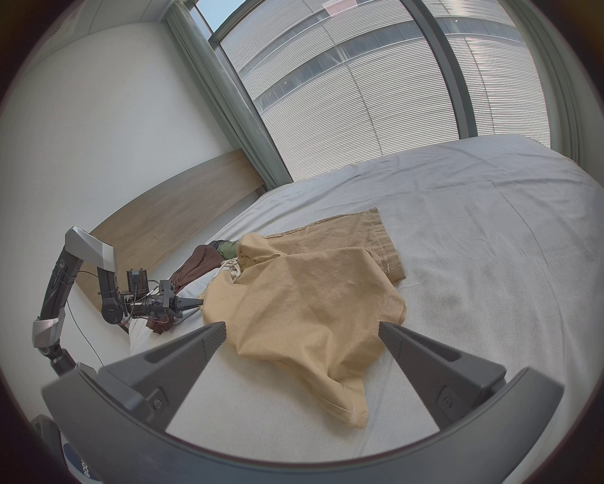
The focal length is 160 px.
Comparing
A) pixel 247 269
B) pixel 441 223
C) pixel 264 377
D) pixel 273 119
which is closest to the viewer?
pixel 264 377

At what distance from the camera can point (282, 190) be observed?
3.880 ft

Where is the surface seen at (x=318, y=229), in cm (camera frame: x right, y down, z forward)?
(4.5, -3.3, 42.4)

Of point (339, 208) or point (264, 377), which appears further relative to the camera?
point (339, 208)

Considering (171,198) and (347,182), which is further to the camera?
(171,198)

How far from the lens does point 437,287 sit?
16.7 cm

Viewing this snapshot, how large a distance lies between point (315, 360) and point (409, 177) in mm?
571

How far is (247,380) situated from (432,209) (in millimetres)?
458

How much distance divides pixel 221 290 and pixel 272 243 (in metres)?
0.203

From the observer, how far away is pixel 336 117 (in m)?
0.951

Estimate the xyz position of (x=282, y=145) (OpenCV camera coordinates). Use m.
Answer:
(-0.159, -0.809, 1.236)

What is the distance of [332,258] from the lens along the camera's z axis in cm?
23.6

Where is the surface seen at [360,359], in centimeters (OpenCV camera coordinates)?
(5.8, 11.5, 13.4)

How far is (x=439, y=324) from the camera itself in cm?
13.4

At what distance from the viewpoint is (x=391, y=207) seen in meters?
0.365

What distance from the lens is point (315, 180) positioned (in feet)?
3.283

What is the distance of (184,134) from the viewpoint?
94.3cm

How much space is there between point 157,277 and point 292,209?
2.858ft

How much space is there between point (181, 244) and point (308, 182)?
90.1cm

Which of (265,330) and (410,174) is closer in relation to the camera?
(265,330)

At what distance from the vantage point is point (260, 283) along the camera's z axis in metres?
0.252

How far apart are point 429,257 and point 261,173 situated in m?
1.421

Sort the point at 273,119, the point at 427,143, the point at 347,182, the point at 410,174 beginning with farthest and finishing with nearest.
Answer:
1. the point at 273,119
2. the point at 427,143
3. the point at 347,182
4. the point at 410,174
